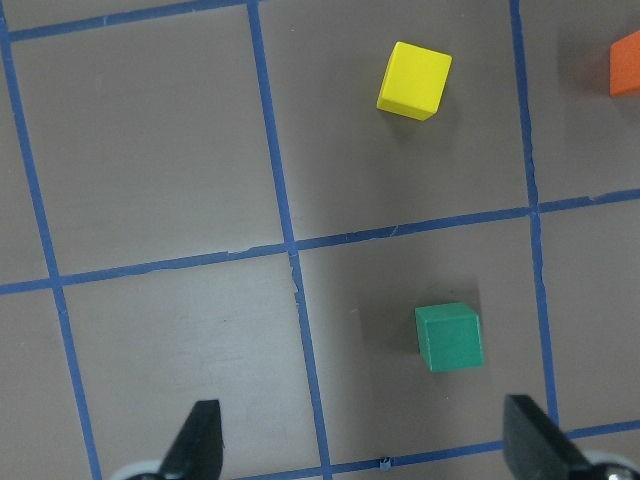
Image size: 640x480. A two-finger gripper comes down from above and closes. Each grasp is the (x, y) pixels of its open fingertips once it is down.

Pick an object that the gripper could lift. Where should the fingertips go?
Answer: [[409, 338], [481, 328]]

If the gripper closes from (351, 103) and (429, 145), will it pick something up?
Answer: No

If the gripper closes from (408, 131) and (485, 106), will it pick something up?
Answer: No

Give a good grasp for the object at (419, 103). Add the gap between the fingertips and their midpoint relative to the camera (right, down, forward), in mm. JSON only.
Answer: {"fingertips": [[372, 74], [447, 96]], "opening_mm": 71, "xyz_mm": [79, -142, 421]}

